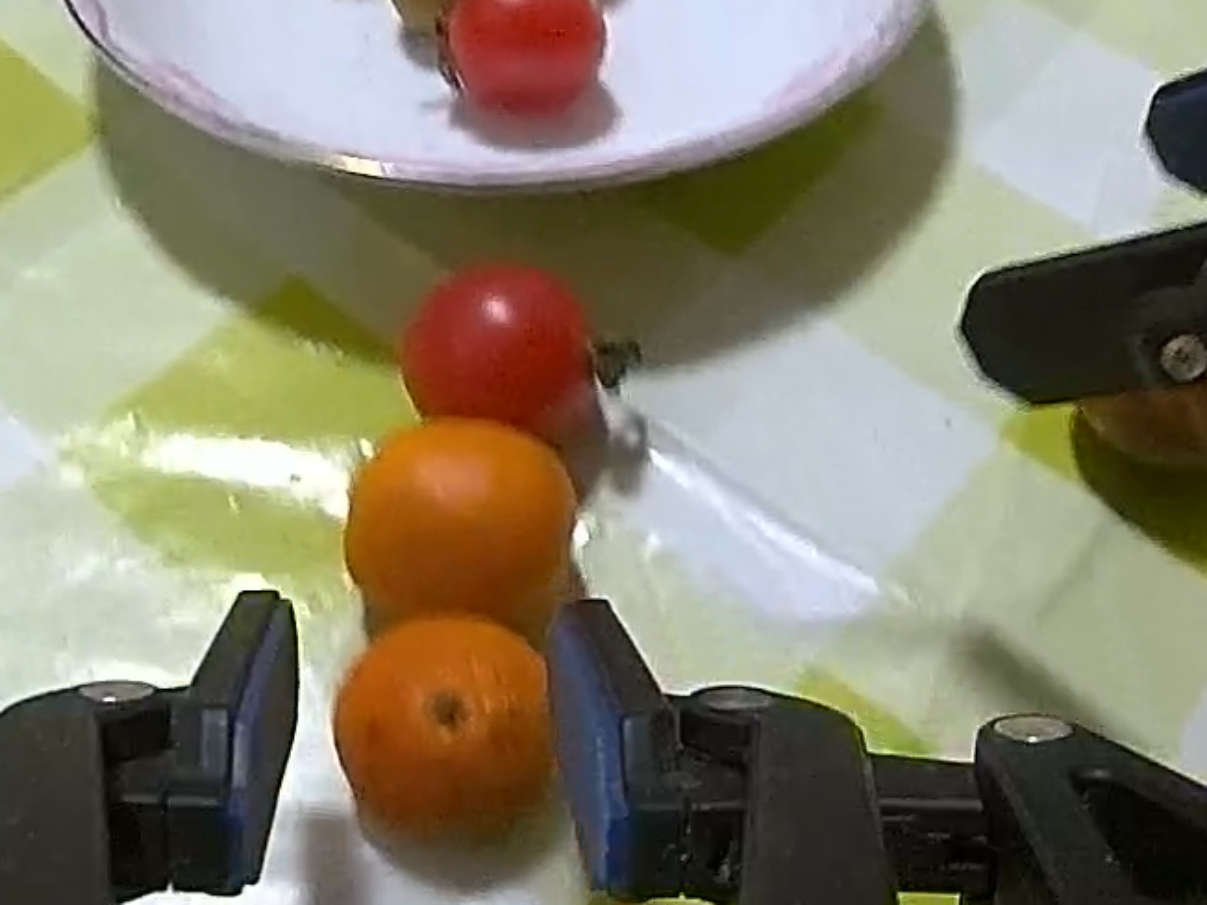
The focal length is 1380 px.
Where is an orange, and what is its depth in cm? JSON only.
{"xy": [443, 765], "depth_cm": 16.2}
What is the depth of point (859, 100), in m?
0.267
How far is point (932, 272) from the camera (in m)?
0.237
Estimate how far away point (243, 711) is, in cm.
11.2
